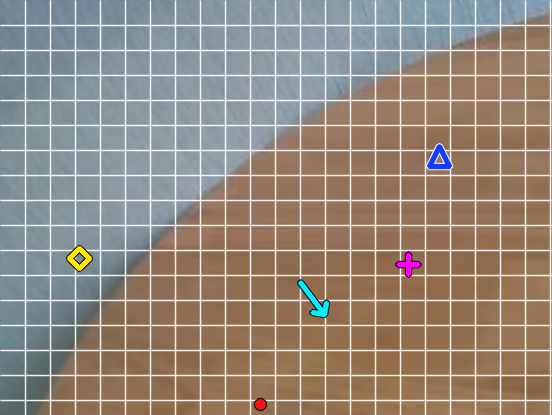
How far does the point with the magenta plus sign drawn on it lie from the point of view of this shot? It's roughly 38.7 cm from the lens.
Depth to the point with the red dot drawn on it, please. Depth: 35.9 cm.
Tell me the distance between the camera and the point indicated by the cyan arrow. Depth: 38.7 cm.
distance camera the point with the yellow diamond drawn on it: Estimated at 49.6 cm.
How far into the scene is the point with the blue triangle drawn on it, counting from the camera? 44.2 cm.
